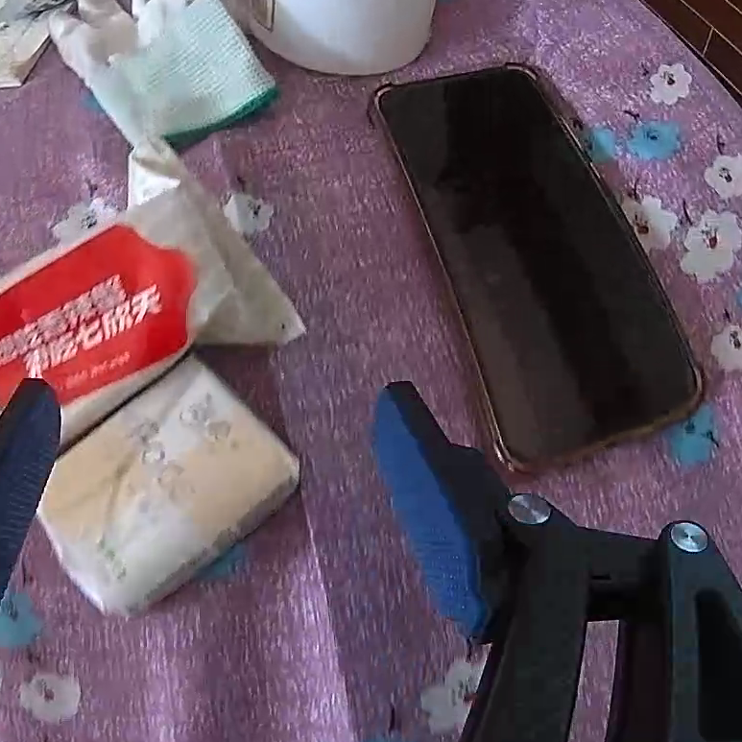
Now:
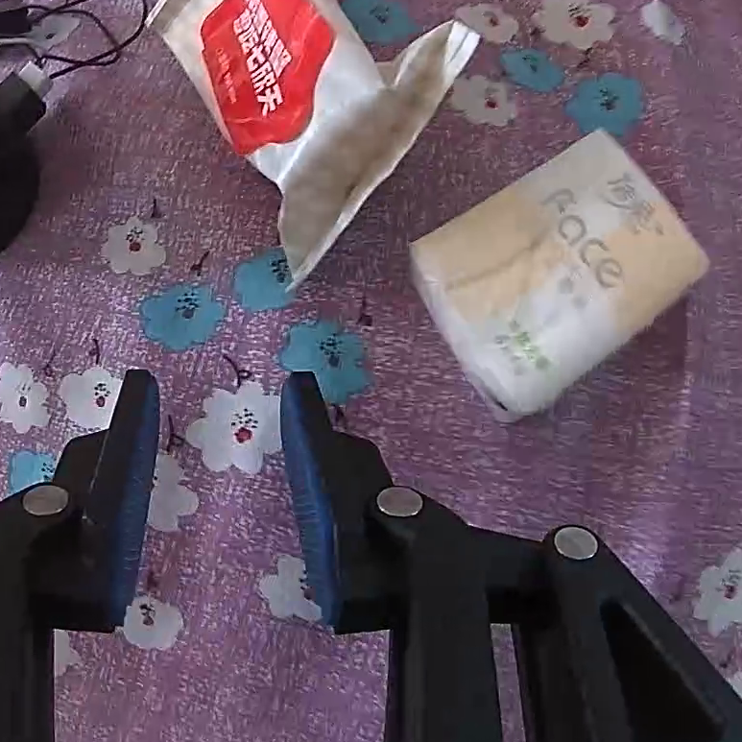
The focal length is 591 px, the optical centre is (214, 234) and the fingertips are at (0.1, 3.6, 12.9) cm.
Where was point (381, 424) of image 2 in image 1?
[65, 655]
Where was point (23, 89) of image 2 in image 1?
out of view
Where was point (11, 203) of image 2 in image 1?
out of view
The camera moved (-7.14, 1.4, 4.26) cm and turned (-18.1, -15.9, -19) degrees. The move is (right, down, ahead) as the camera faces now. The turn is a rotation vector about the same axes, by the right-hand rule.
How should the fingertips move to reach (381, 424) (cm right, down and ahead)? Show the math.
Match in image 1: (65, 655)
Lens distortion: too large to triangulate
Depth ≈ 13.5 cm
Right of the camera ≈ 4.1 cm
Down from the camera ≈ 4.6 cm
Offset = (right, down, depth) − fingertips = (4.1, 4.6, 13.5) − (0.1, 3.6, 12.9) = (4.0, 1.0, 0.6) cm
Between the fingers? maybe
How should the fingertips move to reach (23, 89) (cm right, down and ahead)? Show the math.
Match in image 1: out of view, so can't triangulate
Depth ≈ 18.9 cm
Right of the camera ≈ -6.5 cm
Down from the camera ≈ -4.9 cm
Offset = (right, down, depth) − fingertips = (-6.5, -4.9, 18.9) − (0.1, 3.6, 12.9) = (-6.6, -8.5, 6.0) cm
Between the fingers? no
